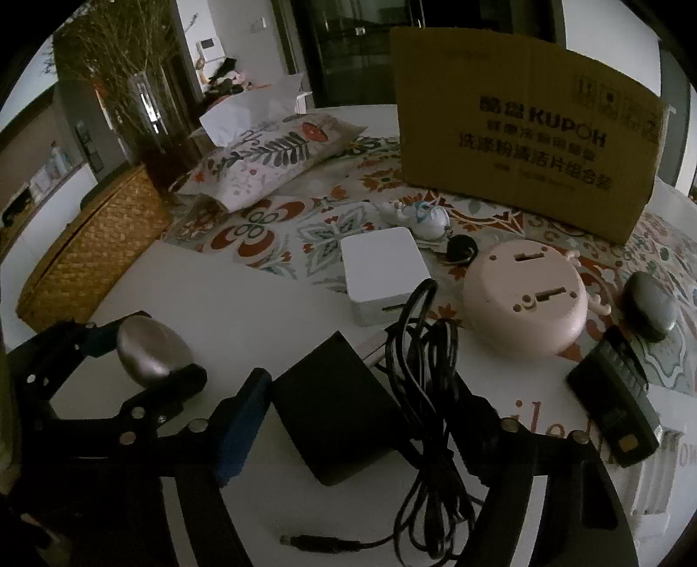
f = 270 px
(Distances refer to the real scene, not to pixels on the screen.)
Euclidean distance the point at (291,462) to the point at (350,400) = 1.9 inches
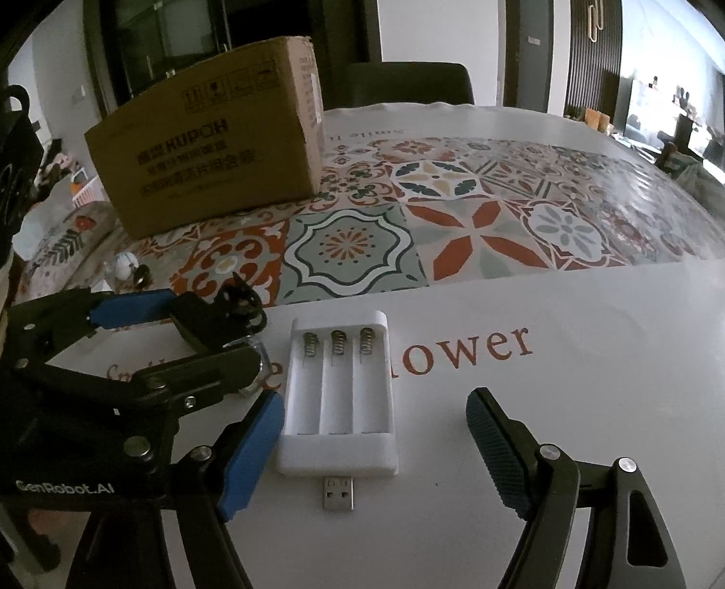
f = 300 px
Euclidean distance the point at (225,180) to the point at (322,66) = 58.8 inches
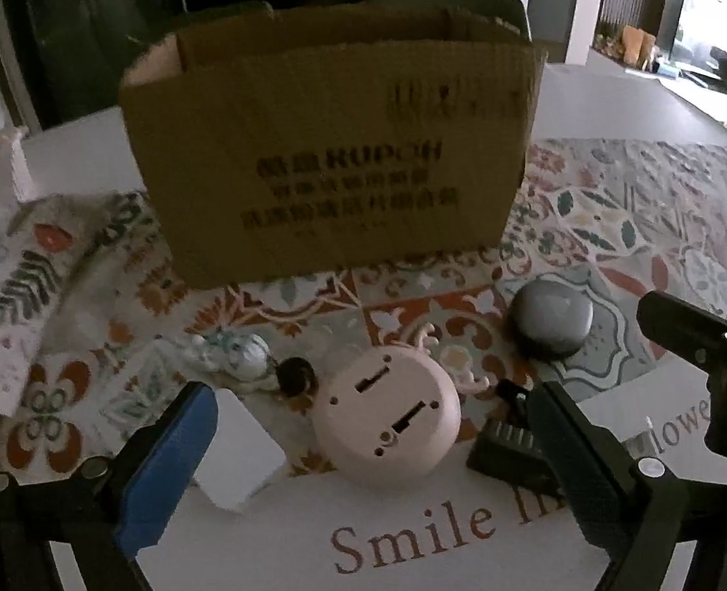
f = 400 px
Euclidean distance the point at (66,303) to the point at (158,55) = 8.0 inches
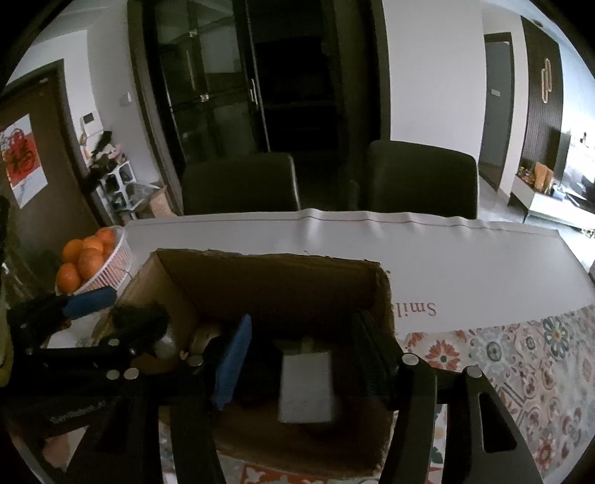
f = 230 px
Euclidean distance the point at (404,420) to the point at (254,154) = 24.3 inches
